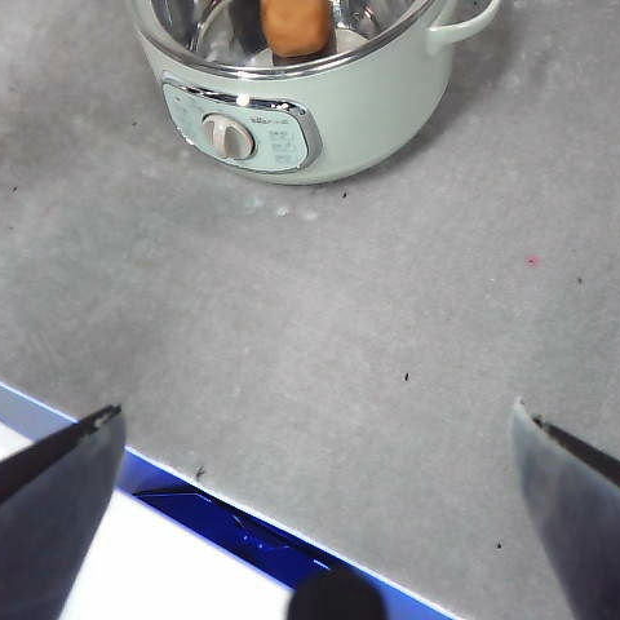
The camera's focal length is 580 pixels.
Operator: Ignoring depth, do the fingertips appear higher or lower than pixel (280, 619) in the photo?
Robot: higher
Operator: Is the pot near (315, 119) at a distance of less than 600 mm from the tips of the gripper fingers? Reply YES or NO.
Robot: YES
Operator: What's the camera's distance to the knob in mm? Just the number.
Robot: 414
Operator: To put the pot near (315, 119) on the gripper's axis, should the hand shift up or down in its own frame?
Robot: up
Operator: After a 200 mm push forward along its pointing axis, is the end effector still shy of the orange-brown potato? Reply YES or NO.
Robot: YES
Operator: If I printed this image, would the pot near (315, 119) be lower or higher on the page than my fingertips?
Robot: higher
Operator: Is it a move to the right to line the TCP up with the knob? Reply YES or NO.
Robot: NO
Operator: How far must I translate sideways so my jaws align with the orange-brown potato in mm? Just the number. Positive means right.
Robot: -23
